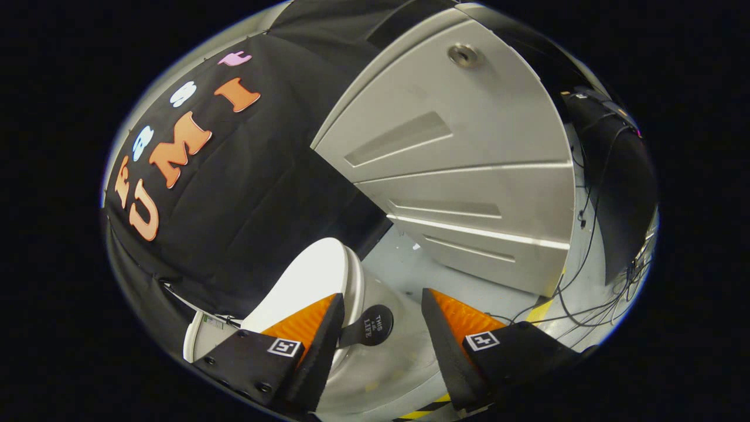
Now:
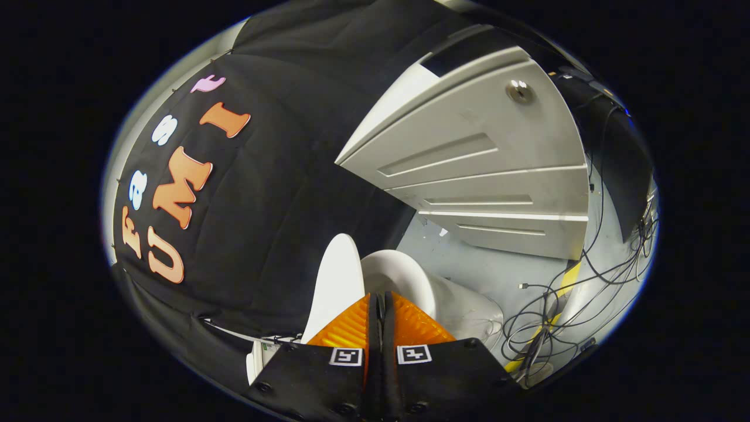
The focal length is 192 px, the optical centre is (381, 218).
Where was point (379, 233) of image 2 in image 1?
[355, 235]
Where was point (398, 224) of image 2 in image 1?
[375, 230]
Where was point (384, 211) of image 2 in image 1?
[363, 213]
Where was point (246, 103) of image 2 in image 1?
[261, 83]
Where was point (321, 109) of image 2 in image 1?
[328, 101]
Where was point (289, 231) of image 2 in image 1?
[264, 213]
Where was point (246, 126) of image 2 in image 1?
[253, 104]
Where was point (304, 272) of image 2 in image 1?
[269, 257]
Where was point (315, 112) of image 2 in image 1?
[322, 102]
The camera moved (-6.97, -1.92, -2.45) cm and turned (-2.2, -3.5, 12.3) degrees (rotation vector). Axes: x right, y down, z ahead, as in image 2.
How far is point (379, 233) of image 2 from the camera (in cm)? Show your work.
In image 1: (355, 235)
Lens distortion: small
With the camera's turn undone = (355, 235) rotated by (2.2, 3.5, -12.3) degrees = (370, 231)
Disparity in x = 370 - 379 = -9 px, too small to triangulate
Depth ≈ 123.4 cm
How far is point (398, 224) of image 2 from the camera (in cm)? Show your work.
In image 1: (375, 230)
Lens distortion: small
With the camera's turn undone = (375, 230) rotated by (2.2, 3.5, -12.3) degrees = (389, 222)
Disparity in x = 389 - 398 = -9 px, too small to triangulate
Depth ≈ 128.9 cm
